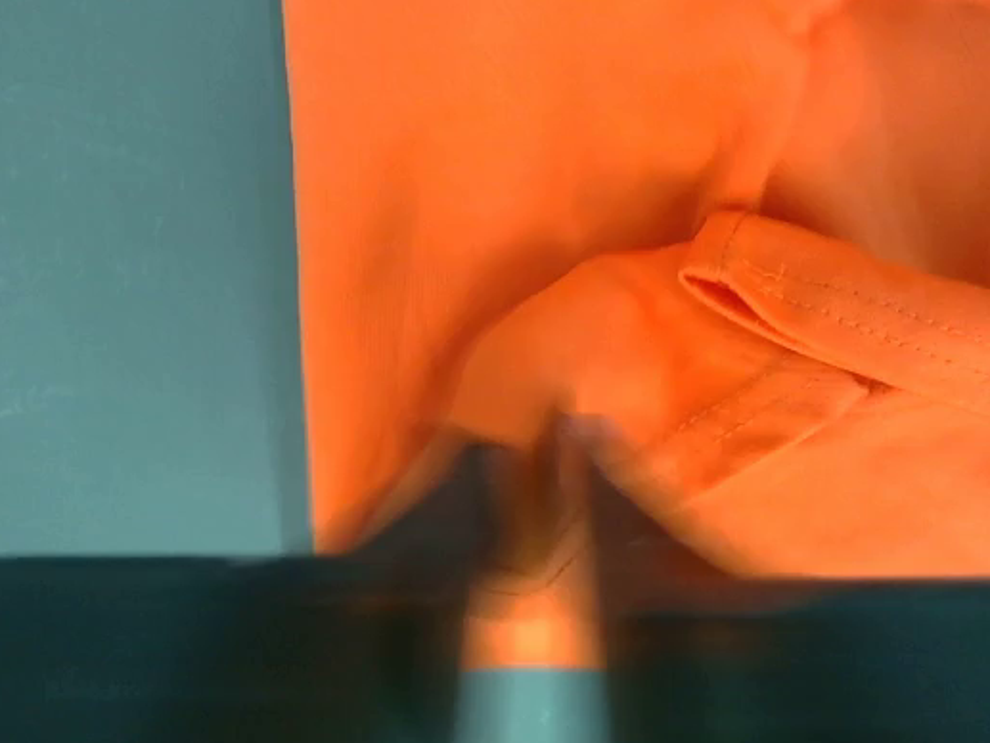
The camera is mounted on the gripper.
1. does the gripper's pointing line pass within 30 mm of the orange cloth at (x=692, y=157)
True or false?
false
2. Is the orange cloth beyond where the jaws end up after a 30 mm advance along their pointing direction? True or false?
true
